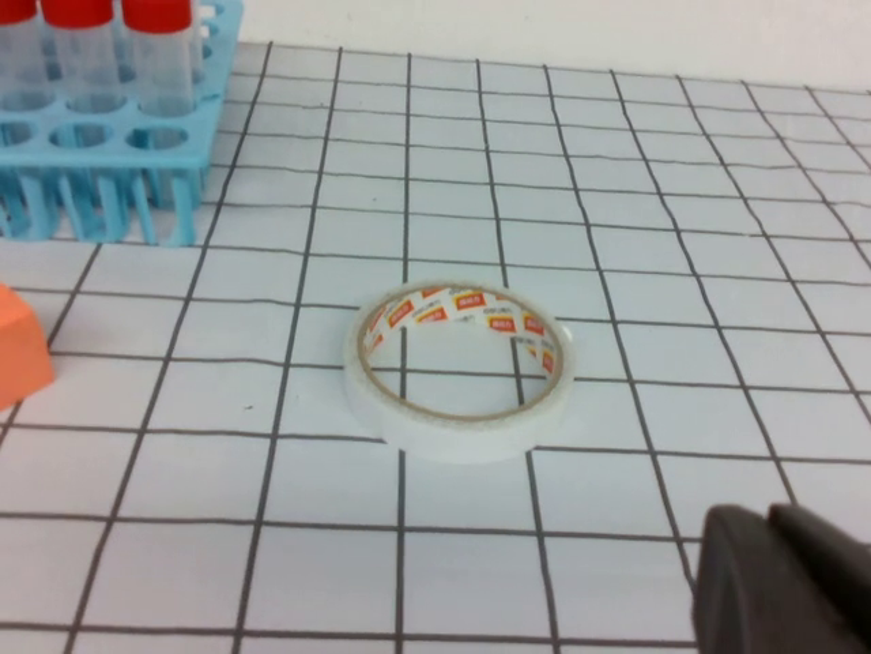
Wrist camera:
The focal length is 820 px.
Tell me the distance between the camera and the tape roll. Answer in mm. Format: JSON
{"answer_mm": 322}
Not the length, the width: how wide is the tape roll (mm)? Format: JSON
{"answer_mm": 98}
